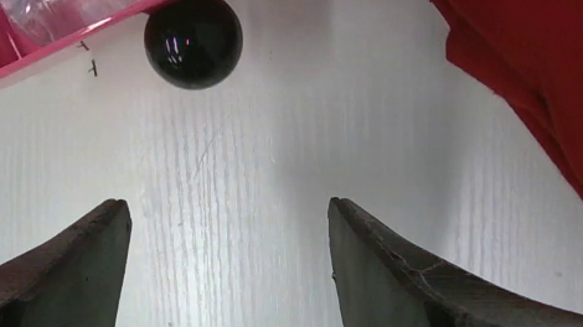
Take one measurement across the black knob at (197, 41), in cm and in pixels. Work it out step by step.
True size ~ 2.9 cm
Opposite edges: (150, 62), (239, 23)
Apparent size = sqrt((239 - 150)**2 + (62 - 23)**2) = 97 px
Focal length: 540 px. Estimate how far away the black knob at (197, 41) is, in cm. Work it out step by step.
Depth = focal length * true size / apparent size = 540 * 2.9 / 97 = 16.1 cm
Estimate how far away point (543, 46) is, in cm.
16.2
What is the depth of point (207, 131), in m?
0.220
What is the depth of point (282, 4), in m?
0.208
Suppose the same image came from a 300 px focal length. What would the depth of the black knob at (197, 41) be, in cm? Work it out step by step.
Depth = focal length * true size / apparent size = 300 * 2.9 / 97 = 9.0 cm
